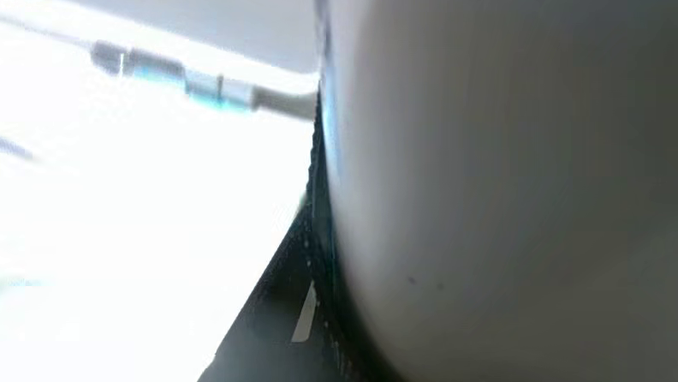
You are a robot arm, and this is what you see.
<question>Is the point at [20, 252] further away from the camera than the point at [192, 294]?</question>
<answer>yep</answer>
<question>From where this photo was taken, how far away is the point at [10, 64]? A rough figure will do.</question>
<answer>I'd say 36 cm.</answer>
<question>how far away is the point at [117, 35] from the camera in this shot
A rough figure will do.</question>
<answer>Roughly 32 cm.</answer>
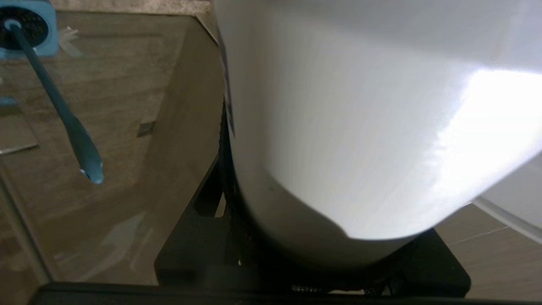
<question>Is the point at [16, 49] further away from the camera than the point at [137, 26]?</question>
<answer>nope</answer>
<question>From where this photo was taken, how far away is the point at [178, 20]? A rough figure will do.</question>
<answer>I'd say 72 cm.</answer>
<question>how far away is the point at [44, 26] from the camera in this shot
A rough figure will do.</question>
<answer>Roughly 43 cm.</answer>
